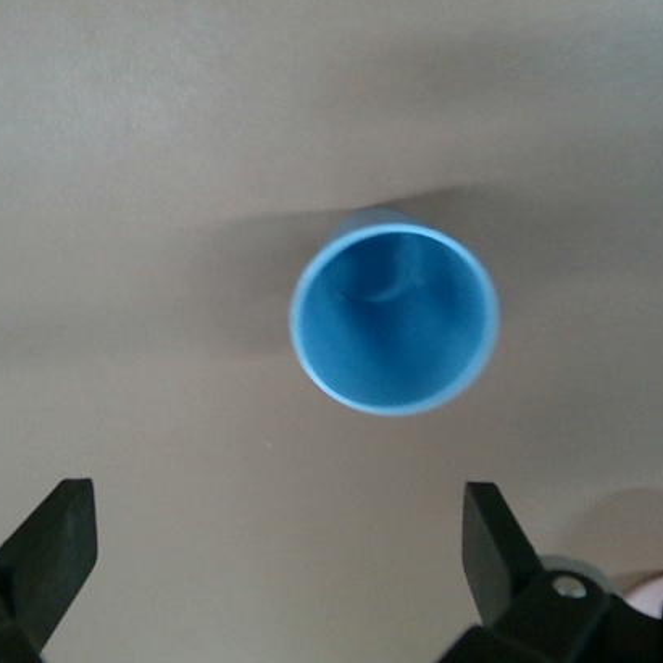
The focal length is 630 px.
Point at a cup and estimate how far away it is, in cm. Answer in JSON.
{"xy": [394, 304], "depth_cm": 34.7}
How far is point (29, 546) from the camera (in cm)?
12.1
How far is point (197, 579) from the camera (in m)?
0.413
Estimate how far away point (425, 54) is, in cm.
31.6
